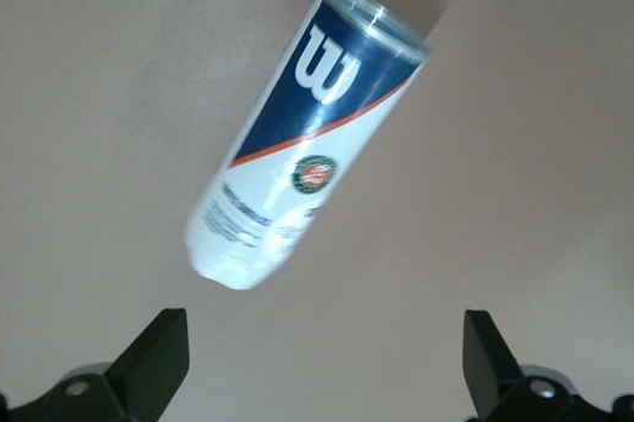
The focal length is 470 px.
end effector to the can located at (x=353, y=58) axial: 9 centimeters
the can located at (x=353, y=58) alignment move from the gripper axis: 1 centimeter to the right, then 11 centimeters up
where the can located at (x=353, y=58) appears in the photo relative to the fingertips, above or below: above
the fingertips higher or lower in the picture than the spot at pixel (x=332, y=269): lower
